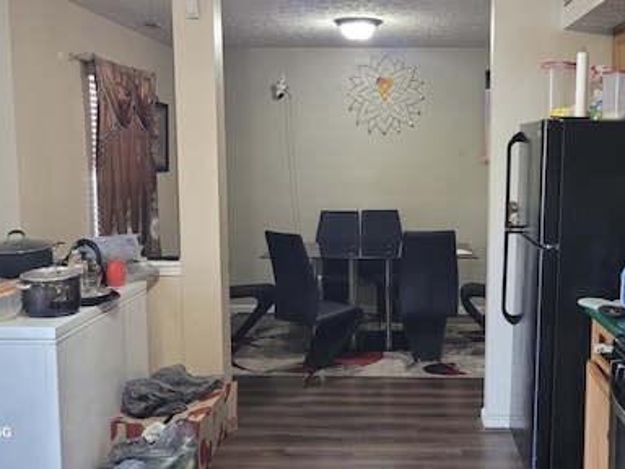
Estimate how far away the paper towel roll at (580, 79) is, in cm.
285.9
